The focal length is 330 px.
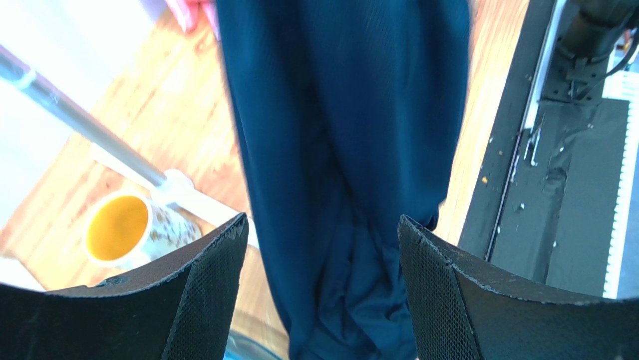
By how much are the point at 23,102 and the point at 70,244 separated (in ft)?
0.824

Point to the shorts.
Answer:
(345, 135)

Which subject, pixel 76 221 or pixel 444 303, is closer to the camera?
pixel 444 303

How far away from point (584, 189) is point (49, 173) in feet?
2.780

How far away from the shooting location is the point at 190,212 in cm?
49.2

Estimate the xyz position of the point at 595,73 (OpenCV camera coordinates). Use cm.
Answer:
(38.1, -15.3, 45.0)

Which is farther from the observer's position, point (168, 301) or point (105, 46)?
point (105, 46)

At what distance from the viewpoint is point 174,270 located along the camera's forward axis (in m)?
0.083

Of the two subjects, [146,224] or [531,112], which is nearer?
[146,224]

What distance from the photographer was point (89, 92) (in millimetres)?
620

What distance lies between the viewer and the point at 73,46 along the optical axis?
1.880ft

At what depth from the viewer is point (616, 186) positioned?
0.392 m

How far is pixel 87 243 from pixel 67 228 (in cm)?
21.9

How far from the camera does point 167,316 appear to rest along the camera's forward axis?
0.075 m

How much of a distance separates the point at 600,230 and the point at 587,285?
0.068 metres

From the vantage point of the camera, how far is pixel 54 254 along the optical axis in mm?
516

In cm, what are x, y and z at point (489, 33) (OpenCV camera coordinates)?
(27.0, -24.3, 52.2)

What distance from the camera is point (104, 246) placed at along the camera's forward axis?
38.5 cm
